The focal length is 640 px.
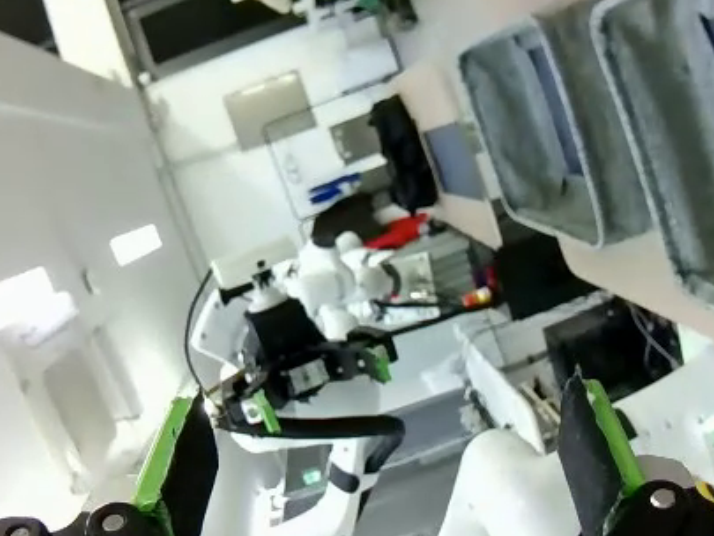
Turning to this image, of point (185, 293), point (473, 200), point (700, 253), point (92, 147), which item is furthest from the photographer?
point (185, 293)

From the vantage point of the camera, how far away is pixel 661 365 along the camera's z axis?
2552mm

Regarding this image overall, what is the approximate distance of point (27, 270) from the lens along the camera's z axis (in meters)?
2.771

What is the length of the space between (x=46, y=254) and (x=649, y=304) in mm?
3028

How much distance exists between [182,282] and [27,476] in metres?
3.208

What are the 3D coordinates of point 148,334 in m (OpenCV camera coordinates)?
(-1.367, 0.445, 4.108)

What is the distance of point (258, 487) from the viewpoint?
5.005 m

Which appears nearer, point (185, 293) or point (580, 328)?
point (580, 328)

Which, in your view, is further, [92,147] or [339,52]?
[339,52]

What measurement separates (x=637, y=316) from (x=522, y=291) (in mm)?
951

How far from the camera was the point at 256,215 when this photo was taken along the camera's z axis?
610.8cm

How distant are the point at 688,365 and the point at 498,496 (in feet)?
1.064

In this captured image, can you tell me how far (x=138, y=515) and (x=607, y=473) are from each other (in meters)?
0.084

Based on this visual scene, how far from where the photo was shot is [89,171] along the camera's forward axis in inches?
159.53

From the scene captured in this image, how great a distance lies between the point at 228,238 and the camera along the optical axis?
20.213 ft

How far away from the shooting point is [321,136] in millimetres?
5932

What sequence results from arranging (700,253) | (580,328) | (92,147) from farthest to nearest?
(92,147), (580,328), (700,253)

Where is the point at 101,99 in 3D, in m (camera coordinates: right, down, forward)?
(-2.048, -1.341, 4.793)

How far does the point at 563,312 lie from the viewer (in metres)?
2.911

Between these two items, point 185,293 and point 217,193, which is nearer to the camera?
point 185,293

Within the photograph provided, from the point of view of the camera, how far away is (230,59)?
5813mm

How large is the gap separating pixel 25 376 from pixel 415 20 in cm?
369.0

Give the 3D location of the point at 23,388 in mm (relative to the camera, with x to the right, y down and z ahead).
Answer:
(-1355, 509, 2378)
